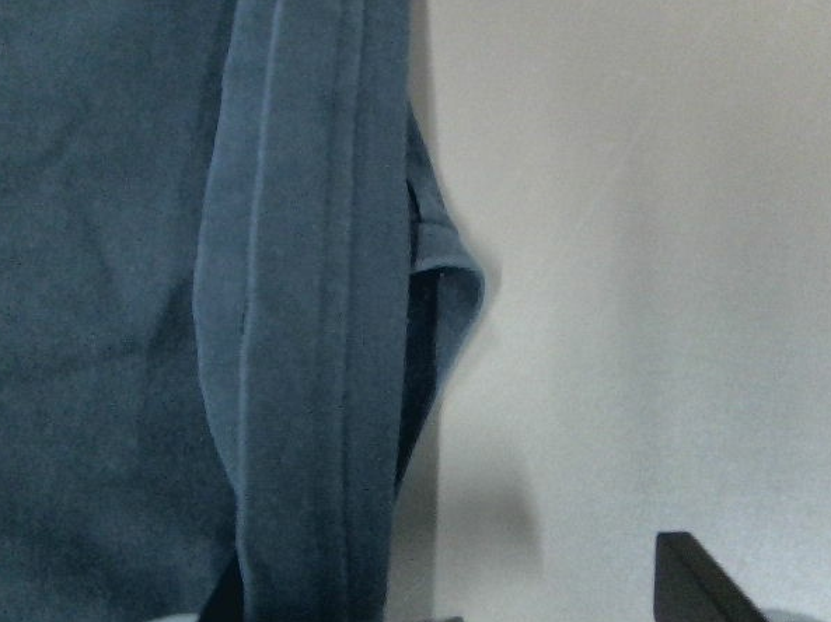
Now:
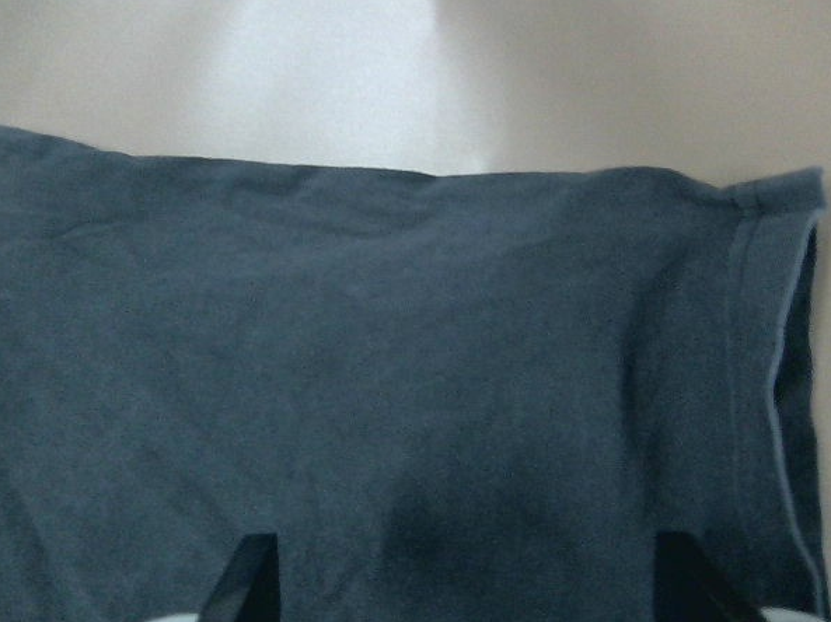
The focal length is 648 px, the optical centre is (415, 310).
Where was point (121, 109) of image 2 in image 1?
out of view
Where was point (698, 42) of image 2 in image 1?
out of view
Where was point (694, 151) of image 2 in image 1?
out of view
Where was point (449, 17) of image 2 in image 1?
out of view
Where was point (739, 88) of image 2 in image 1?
out of view
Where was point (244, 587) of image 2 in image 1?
on the gripper
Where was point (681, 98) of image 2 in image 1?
out of view
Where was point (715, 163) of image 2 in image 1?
out of view
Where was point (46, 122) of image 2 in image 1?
out of view
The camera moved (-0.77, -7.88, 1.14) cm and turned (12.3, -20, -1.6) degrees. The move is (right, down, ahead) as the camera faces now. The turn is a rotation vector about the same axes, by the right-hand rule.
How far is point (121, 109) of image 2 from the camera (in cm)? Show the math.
In image 1: out of view, so can't triangulate
Estimated depth ~ 30.2 cm
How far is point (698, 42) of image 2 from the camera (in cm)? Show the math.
In image 1: out of view, so can't triangulate
Estimated depth ~ 25.3 cm
